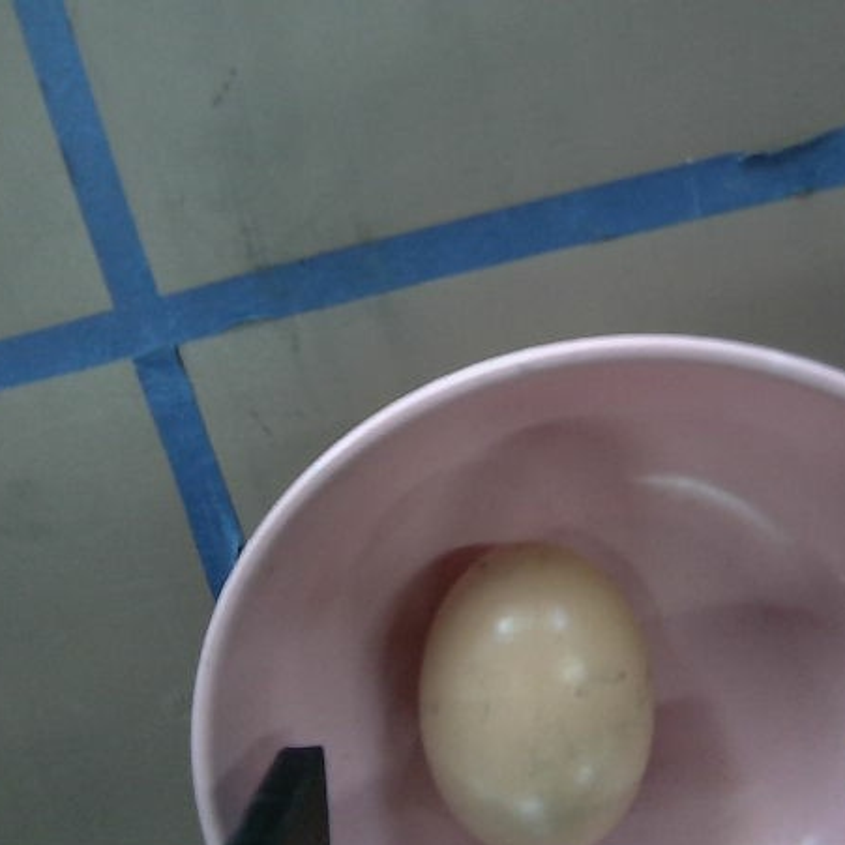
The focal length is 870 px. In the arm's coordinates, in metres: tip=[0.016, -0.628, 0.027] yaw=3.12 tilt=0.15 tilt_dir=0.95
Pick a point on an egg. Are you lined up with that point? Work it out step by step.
Egg: pixel (533, 699)
Spot straight below the gripper: (585, 763)
Error right in the image: about -0.009 m
Error up in the image: about 0.018 m
Image right, in the arm's axes = (cos(yaw), sin(yaw)) = (cos(3.12), sin(3.12)) = (-1.000, 0.022)
Image up, in the arm's axes = (-sin(yaw), cos(yaw)) = (-0.022, -1.000)
Move = error right * image right + error up * image up = -0.009 * (-1.000, 0.022) + 0.018 * (-0.022, -1.000) = (0.009, -0.018) m
Target = tip + move = (0.016, -0.628) + (0.009, -0.018) = (0.025, -0.646) m
Distance to move = sqrt(0.009^2 + (-0.018)^2) = 0.02012 m
Lined up (within 0.02 m)? 0.02012 >= 0.02, so no
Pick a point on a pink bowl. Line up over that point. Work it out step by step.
Pink bowl: pixel (814, 527)
Spot straight below the gripper: (585, 763)
Error right in the image: about 0.040 m
Error up in the image: about 0.044 m
Image right, in the arm's axes = (cos(yaw), sin(yaw)) = (cos(3.12), sin(3.12)) = (-1.000, 0.022)
Image up, in the arm's axes = (-sin(yaw), cos(yaw)) = (-0.022, -1.000)
Move = error right * image right + error up * image up = 0.040 * (-1.000, 0.022) + 0.044 * (-0.022, -1.000) = (-0.041, -0.043) m
Target = tip + move = (0.016, -0.628) + (-0.041, -0.043) = (-0.025, -0.671) m
Distance to move = sqrt((-0.041)^2 + (-0.043)^2) = 0.059 m
Lined up already (within 0.02 m)? 0.059 >= 0.02, so no
